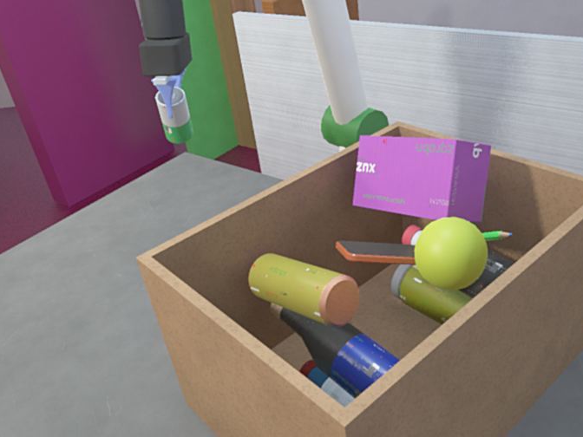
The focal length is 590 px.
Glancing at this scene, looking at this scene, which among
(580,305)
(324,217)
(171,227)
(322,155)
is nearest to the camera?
(580,305)

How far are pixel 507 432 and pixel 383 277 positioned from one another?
0.30 meters

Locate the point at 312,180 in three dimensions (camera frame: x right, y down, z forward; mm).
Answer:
(26, -46, 710)

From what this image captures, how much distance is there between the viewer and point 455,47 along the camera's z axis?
1.04 metres

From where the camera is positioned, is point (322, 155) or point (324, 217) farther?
point (322, 155)

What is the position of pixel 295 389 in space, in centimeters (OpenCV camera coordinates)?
(0.3, 12.5, 42.8)

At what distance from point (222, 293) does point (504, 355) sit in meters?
0.31

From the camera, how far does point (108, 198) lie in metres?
1.19

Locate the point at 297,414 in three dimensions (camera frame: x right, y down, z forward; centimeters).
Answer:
(0.4, 14.9, 44.7)

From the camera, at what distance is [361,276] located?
84.2 cm

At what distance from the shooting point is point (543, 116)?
1.00 metres

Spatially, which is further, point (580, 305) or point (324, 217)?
point (324, 217)

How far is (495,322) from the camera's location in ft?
1.63

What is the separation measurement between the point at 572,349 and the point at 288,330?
0.35 meters

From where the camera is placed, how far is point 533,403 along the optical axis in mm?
640

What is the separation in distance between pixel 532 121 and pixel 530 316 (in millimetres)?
576

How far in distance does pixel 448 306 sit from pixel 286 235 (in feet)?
0.71

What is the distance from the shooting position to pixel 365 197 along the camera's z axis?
0.70 m

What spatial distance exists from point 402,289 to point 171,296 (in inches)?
13.06

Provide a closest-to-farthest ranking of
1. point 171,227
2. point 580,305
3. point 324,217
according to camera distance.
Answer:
point 580,305
point 324,217
point 171,227

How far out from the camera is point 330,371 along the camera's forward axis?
61.0 centimetres

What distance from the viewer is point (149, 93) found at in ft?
8.67
